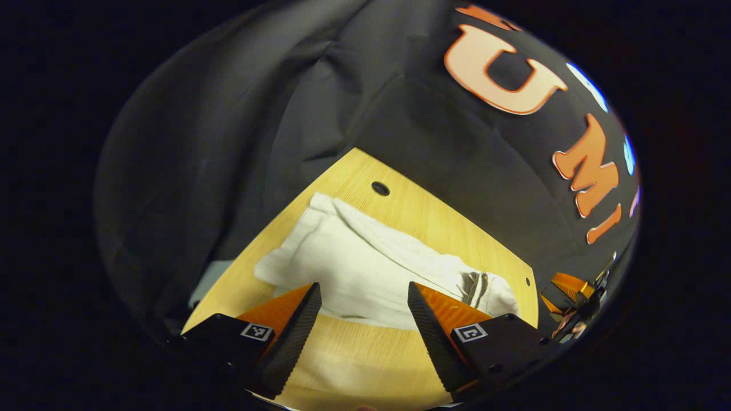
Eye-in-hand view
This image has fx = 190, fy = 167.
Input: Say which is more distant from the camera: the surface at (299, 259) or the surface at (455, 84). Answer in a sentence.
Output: The surface at (455, 84) is the farther one.
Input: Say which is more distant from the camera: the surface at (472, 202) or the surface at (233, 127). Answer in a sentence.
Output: The surface at (472, 202) is the farther one.
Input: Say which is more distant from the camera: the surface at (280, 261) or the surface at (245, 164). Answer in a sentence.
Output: The surface at (245, 164) is the farther one.
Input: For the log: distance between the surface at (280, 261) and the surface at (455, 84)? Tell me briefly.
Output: roughly 60.1 cm
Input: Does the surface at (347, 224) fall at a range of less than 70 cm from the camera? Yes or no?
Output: yes
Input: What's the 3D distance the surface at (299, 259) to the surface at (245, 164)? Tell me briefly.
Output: Around 27.3 cm.
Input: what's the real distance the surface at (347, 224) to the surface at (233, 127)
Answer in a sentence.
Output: It comes to 32.6 cm.
